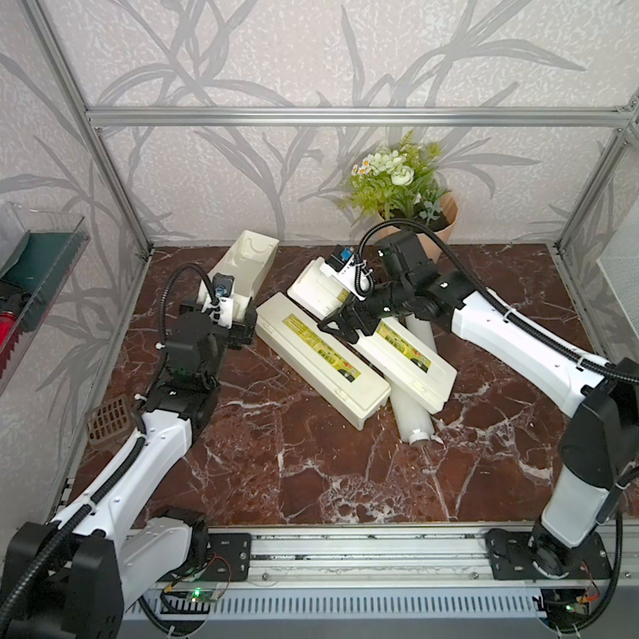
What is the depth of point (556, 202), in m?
1.17
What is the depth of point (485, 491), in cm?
82.6
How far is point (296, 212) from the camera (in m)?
1.20
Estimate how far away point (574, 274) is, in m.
1.22
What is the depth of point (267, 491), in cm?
82.2
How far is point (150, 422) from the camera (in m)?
0.56
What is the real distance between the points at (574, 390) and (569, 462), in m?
0.10
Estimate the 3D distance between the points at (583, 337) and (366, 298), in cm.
63.9
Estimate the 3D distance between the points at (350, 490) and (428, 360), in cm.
28.8
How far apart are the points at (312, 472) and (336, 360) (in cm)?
22.0
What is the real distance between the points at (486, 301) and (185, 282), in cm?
82.3
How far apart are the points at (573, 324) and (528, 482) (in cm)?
41.0
